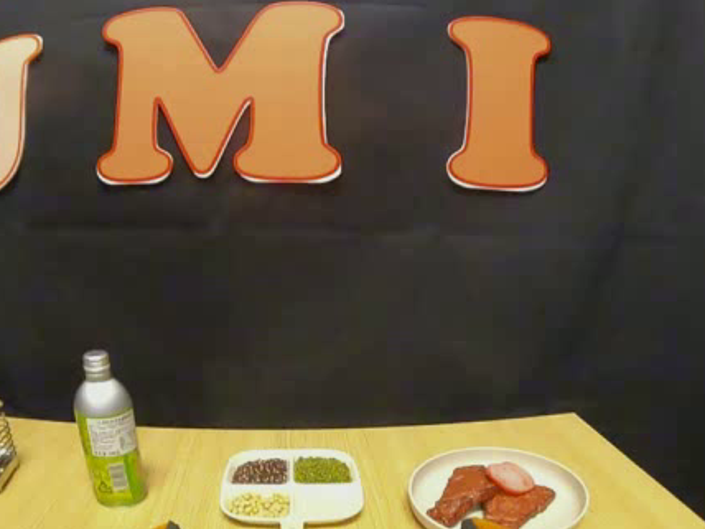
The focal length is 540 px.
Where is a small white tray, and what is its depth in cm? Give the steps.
Position in the image: (326, 500)
Edges: (219, 493), (363, 493)
Span in pixels = 363 − 219 = 144 px
True span ≈ 15.8 cm
Depth = focal length × true span / span in pixels = 540 × 15.8 / 144 = 59.2 cm
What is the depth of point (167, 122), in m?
0.719
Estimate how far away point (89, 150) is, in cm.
73.3
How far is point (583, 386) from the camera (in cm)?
81.1
